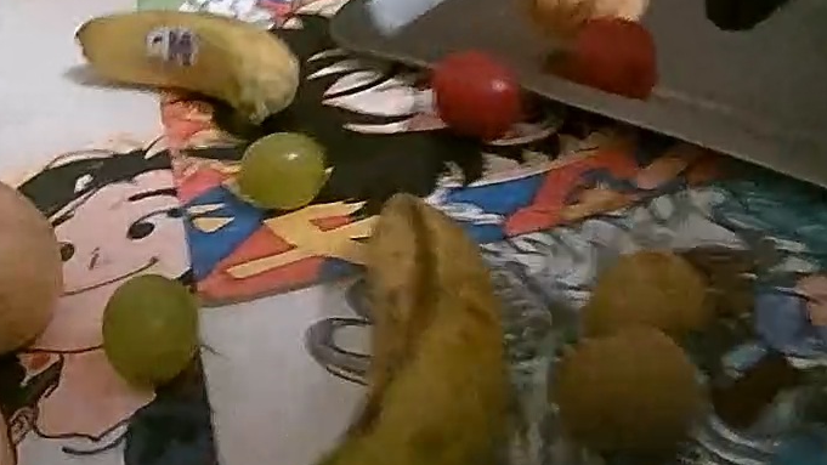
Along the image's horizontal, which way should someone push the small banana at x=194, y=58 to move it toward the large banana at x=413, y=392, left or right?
Right

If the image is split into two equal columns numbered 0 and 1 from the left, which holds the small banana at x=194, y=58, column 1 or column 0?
Column 0

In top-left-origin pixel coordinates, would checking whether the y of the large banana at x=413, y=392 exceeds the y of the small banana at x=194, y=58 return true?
Yes

